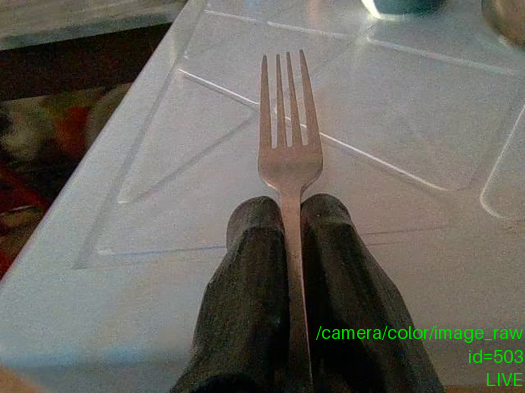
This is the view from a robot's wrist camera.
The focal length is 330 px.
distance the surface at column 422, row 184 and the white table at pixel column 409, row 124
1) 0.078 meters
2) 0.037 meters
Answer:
2
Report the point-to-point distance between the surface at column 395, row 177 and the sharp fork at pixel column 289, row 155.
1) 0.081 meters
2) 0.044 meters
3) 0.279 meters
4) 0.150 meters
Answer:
2
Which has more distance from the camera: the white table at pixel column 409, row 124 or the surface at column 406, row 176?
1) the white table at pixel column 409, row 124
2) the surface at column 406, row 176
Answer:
1
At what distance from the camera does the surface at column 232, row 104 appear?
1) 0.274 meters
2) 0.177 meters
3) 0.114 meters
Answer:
2
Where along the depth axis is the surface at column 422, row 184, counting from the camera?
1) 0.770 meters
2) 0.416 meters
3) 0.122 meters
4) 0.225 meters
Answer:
3
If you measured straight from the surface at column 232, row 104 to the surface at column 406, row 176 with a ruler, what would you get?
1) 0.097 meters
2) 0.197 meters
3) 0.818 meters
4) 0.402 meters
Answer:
1
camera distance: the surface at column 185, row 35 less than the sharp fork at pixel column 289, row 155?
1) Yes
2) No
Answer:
2
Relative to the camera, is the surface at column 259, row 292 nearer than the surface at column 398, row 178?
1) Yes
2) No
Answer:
1
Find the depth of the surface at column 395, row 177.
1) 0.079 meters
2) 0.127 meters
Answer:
2
